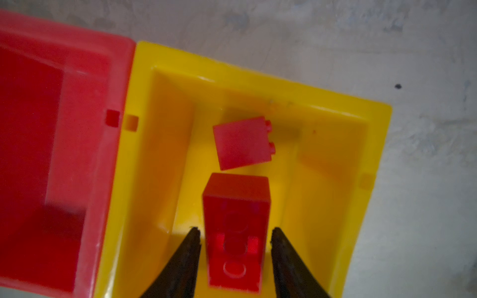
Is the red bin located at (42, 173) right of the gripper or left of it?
That's left.

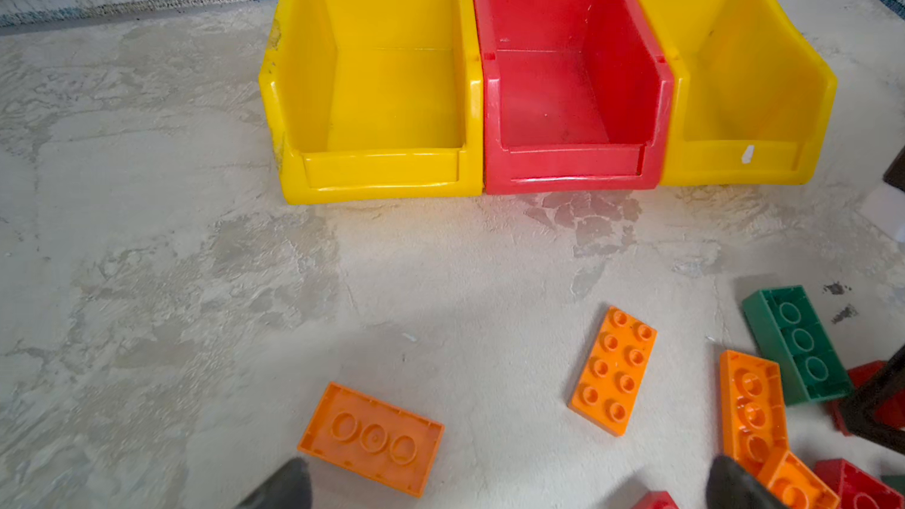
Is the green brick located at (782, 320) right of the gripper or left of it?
That's right.

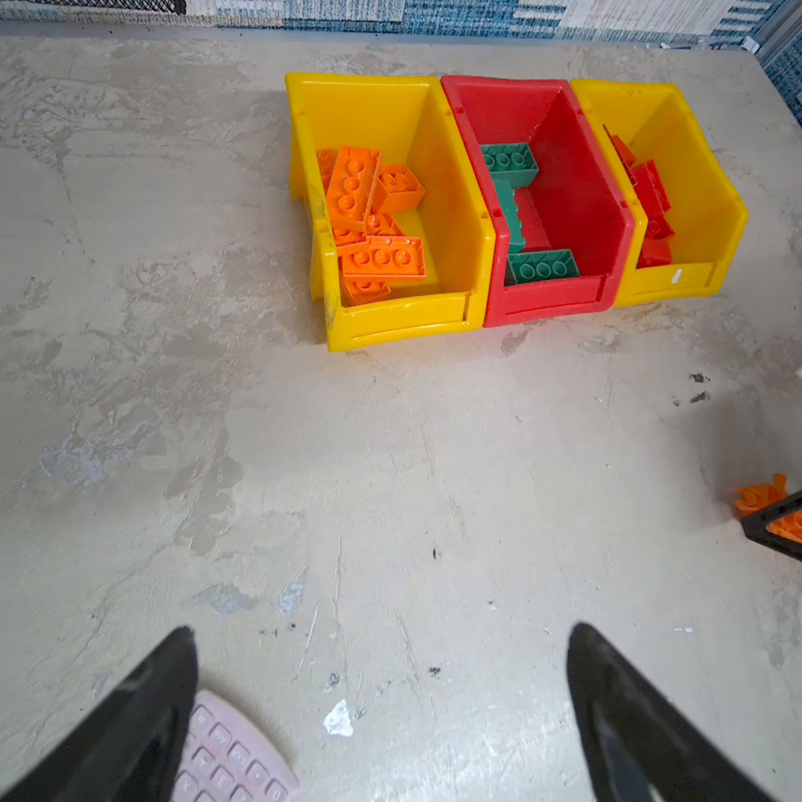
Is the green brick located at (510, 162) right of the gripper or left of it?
That's right.

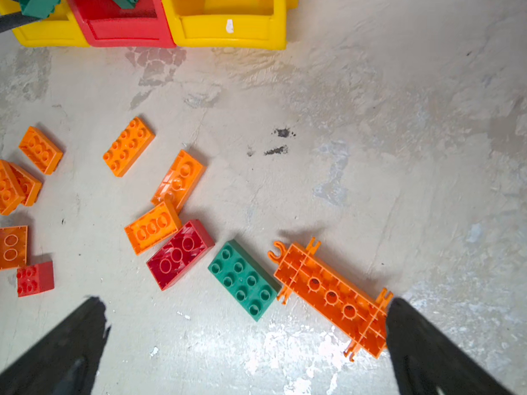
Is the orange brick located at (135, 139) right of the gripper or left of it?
That's left.

